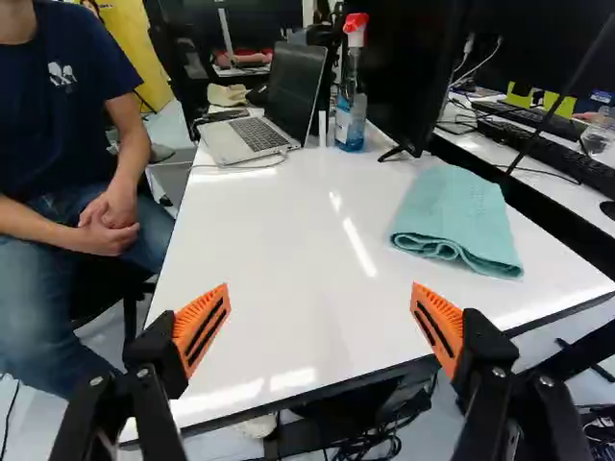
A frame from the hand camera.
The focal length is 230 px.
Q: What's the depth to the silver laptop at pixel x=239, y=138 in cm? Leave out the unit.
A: 64.9
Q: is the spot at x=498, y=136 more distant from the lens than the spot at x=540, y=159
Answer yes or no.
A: Yes.
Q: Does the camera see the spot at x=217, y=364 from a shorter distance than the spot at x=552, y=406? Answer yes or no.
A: No.
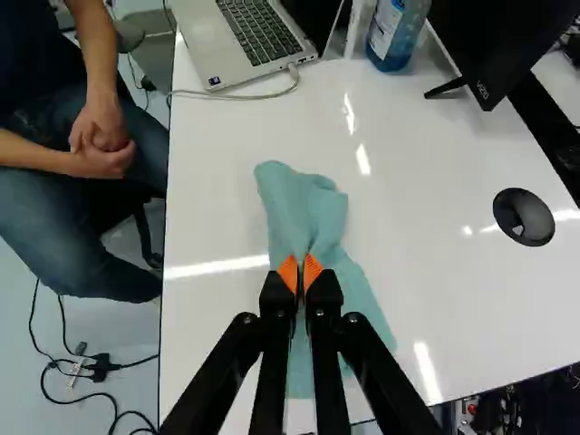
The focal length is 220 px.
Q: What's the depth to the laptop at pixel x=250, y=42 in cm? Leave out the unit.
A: 41.3
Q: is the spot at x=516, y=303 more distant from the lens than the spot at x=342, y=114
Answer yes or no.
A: No.
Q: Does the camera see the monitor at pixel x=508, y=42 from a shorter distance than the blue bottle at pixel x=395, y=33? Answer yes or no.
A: Yes.
